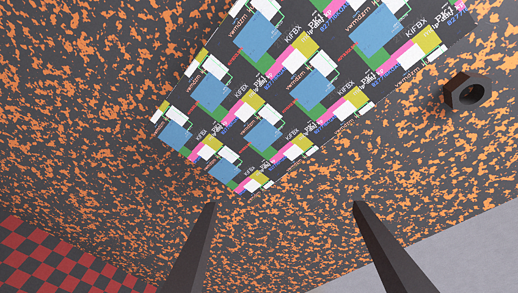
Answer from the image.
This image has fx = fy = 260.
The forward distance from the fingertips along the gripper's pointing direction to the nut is 0.201 meters.
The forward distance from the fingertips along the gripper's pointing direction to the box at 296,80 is 0.129 meters.
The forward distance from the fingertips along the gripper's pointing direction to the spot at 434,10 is 0.114 meters.
